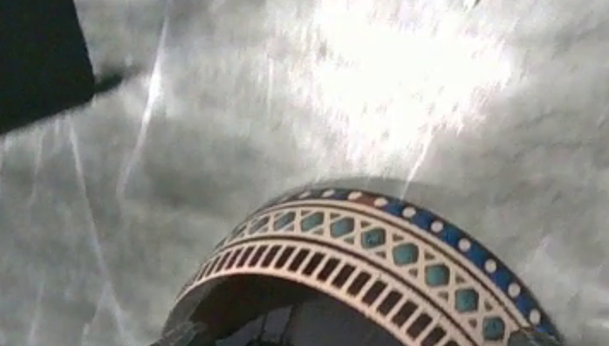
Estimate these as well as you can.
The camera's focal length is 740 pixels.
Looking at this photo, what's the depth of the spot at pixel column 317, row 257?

15.8 centimeters.

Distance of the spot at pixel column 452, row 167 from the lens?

16.0 centimeters.

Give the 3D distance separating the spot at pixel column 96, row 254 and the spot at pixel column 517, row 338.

16.8 centimeters.

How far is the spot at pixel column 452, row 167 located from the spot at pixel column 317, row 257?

3.5 centimeters.

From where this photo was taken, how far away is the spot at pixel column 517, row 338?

12.7 centimeters.

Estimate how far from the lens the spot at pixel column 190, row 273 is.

22.9 centimeters.

